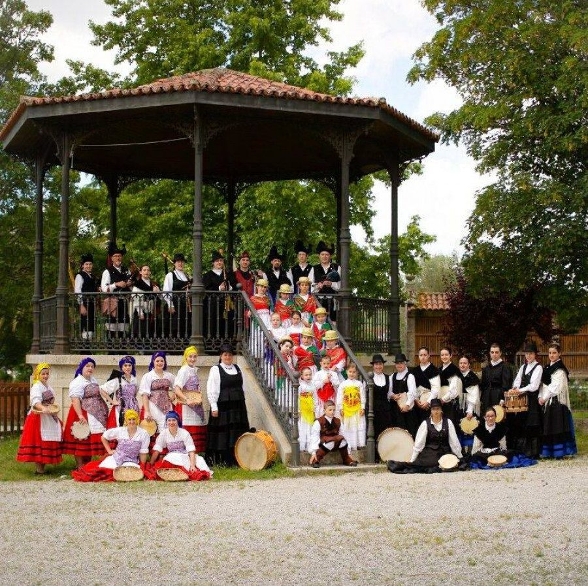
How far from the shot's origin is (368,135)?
16.3m

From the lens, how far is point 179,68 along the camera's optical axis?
93.5 feet

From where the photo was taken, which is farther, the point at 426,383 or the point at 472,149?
the point at 472,149

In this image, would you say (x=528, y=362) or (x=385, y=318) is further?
(x=385, y=318)

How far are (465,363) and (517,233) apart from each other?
7725 mm

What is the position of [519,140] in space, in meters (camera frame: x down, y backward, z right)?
(-3.39, -20.50, 5.00)

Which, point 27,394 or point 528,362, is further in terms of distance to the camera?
point 27,394

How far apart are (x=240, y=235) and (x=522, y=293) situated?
8249 mm

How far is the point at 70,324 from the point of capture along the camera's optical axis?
15.3 meters

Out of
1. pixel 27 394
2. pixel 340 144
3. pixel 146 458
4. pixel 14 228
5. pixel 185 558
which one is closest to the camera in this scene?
pixel 185 558

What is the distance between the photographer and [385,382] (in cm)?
1395

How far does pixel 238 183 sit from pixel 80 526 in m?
12.9

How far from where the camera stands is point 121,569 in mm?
6914

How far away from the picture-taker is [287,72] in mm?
27375

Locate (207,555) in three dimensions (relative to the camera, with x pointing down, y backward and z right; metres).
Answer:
(2.10, -7.35, -0.69)

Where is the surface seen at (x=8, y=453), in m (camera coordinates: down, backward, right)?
(2.71, -15.55, -4.82)

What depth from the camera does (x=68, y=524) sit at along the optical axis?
28.8 feet

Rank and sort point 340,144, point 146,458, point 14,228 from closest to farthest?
point 146,458, point 340,144, point 14,228

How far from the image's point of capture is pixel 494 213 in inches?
811

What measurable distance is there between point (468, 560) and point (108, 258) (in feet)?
33.6

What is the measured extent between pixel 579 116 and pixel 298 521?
13.2 metres

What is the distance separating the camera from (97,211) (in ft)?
88.0

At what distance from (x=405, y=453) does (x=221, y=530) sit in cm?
511
